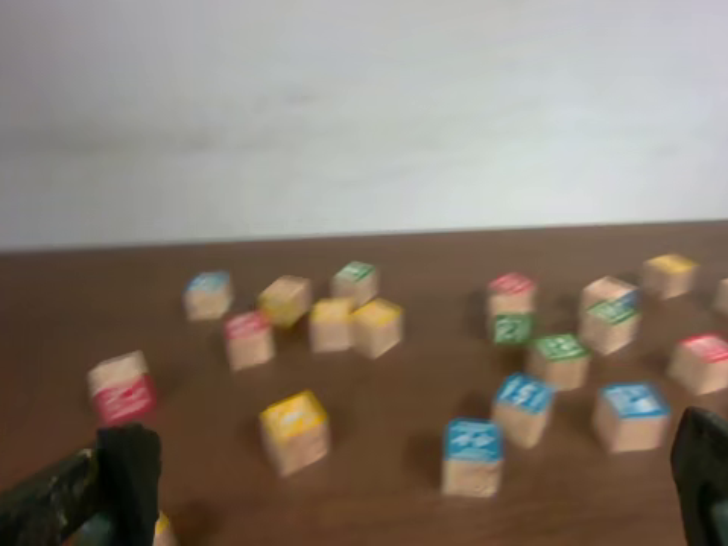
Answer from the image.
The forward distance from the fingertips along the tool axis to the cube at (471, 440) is 14.7 centimeters.
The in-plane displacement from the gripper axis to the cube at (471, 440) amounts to 4.3 centimeters to the right and 14.4 centimeters down.
